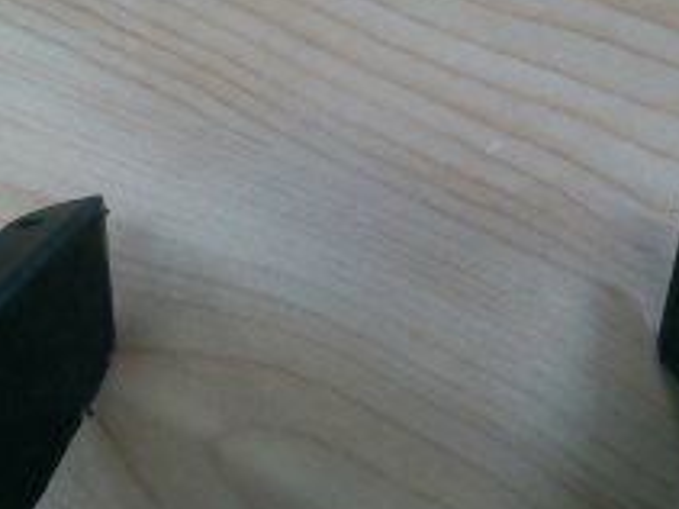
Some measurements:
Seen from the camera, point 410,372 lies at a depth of 10 cm.
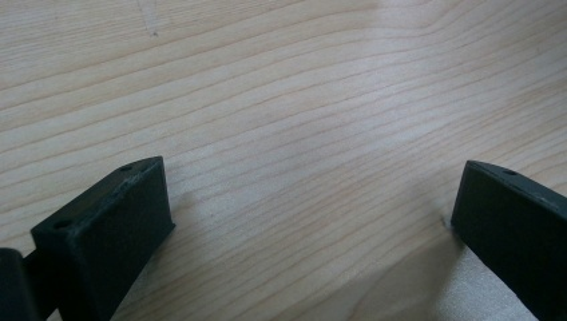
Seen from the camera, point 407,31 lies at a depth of 13 cm.
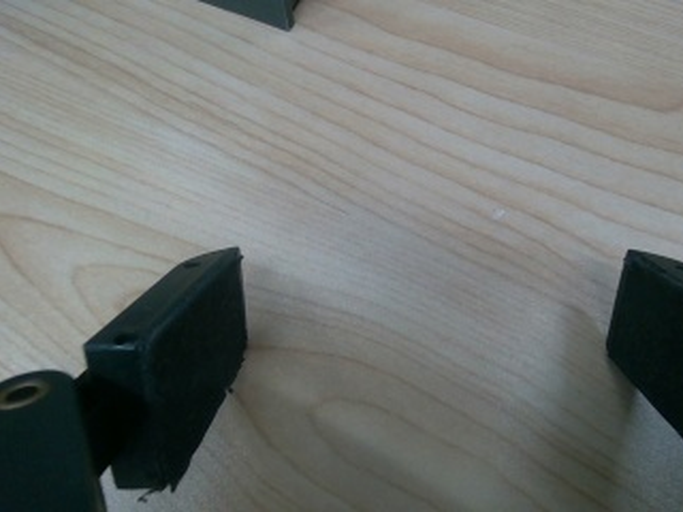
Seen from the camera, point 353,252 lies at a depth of 11 cm.
